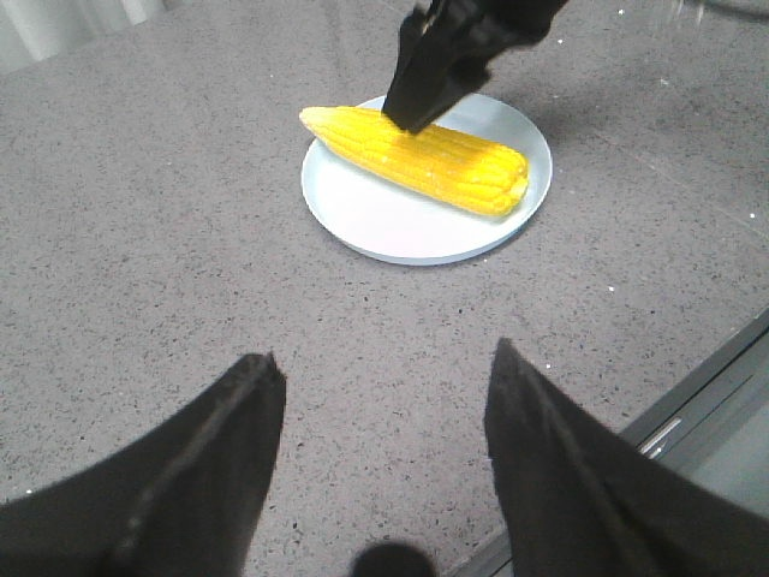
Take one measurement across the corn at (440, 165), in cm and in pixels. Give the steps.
True span ≈ 17.9 cm
Endpoints: (302, 124), (525, 190)
Apparent span = sqrt((525 - 302)^2 + (190 - 124)^2) = 233 px
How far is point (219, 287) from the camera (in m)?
0.403
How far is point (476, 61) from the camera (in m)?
0.316
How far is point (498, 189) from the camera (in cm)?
38.9
